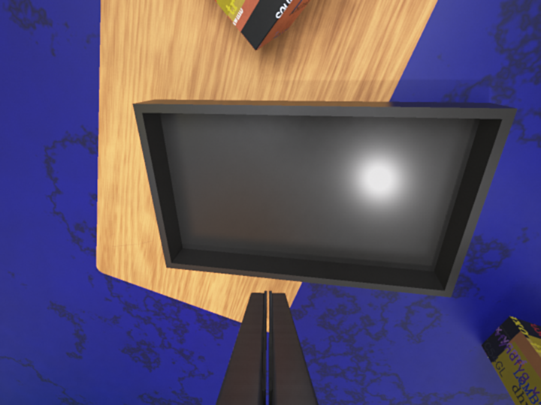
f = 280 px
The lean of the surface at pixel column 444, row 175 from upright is 90 deg.
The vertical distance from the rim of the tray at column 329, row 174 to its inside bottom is 2 cm.
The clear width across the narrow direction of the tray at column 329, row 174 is 12 cm.
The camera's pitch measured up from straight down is 27 deg.
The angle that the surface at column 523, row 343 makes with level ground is 90 deg.
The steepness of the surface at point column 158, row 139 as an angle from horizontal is 90 deg.
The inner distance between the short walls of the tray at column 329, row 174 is 22 cm.
